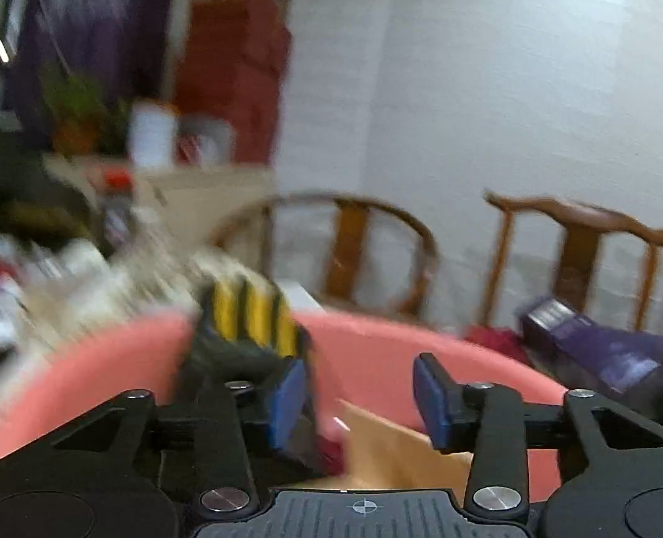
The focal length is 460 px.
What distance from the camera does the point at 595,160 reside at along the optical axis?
124.1 centimetres

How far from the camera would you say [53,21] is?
1.164 metres

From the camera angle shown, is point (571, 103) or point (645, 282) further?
point (571, 103)

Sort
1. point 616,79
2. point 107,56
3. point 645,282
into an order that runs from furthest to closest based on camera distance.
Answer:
point 107,56, point 616,79, point 645,282

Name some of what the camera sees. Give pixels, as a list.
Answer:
- brown sheet [392, 448]

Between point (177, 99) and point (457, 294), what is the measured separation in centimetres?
111.6

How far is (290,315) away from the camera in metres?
0.398

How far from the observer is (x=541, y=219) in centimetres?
134.0

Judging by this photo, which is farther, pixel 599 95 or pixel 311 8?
pixel 311 8

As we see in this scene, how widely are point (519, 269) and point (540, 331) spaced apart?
97.2 centimetres

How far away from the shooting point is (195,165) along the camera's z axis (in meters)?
1.259

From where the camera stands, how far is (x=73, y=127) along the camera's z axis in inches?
42.78

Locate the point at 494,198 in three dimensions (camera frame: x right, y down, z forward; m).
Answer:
(0.396, -0.171, 1.075)

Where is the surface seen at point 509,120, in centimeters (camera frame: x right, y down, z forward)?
(55.4, -46.5, 132.1)

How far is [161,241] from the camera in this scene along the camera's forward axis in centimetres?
55.9

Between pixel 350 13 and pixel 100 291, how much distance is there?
56.40 inches

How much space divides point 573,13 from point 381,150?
0.802m

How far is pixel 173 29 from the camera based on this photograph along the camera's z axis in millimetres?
1599
